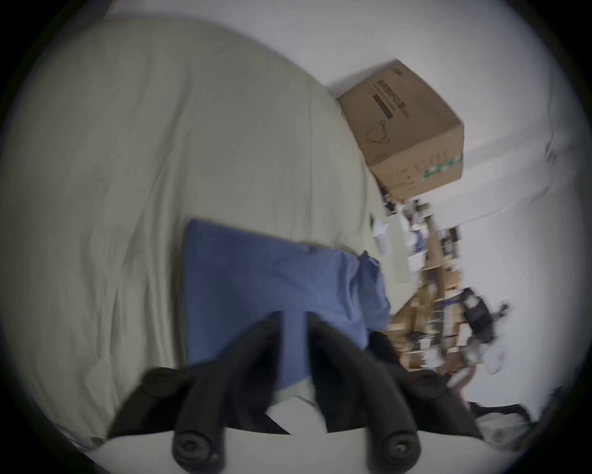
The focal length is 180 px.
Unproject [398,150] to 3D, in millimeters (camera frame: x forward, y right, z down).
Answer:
(615, 441, -377)

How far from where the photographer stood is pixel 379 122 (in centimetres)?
68.3

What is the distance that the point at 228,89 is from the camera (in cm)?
21.7

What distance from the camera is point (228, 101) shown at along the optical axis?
21.2 centimetres

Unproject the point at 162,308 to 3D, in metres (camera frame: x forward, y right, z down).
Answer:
(0.110, -0.112, 0.059)

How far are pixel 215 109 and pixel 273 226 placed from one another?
7.68 inches

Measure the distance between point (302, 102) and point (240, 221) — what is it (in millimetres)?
421

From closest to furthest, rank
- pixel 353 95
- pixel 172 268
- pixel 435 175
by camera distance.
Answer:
pixel 172 268, pixel 435 175, pixel 353 95

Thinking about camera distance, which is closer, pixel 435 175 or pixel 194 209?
pixel 194 209

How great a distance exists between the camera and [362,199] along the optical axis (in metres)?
0.497

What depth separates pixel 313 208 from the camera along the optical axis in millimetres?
292

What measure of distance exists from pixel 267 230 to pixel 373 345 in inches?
14.57

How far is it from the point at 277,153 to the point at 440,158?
2.586ft

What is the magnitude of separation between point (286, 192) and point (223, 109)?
164 mm

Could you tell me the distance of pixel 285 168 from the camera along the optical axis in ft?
0.867

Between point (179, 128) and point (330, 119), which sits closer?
point (179, 128)

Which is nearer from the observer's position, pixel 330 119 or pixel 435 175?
pixel 330 119

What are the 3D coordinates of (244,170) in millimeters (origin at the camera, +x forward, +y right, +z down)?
(207, -66, -86)

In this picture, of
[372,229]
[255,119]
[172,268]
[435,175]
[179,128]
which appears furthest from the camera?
[435,175]

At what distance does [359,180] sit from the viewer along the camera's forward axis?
0.521 m

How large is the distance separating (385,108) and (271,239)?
3.064 ft

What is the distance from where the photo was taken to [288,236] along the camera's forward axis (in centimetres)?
23.5

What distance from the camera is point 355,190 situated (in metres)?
0.471
